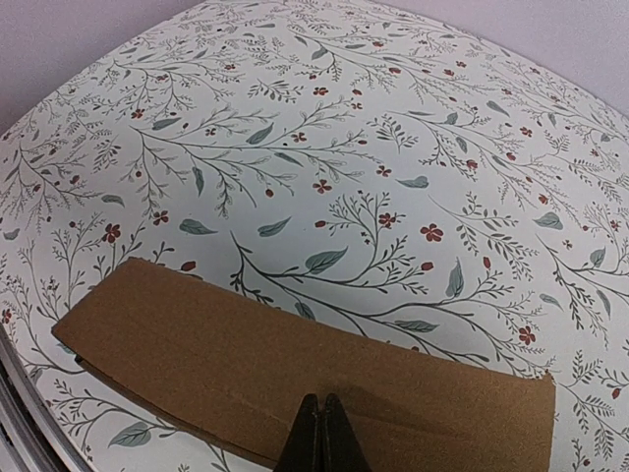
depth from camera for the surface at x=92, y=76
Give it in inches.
Maybe 15 in.
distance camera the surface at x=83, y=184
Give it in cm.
It's about 27 cm away.
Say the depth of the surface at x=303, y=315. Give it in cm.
It's 21 cm away.
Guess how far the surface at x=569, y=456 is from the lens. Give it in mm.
146 mm or so.
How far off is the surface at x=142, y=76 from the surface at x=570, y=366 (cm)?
It comes to 55 cm.
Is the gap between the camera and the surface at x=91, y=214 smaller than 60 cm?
yes
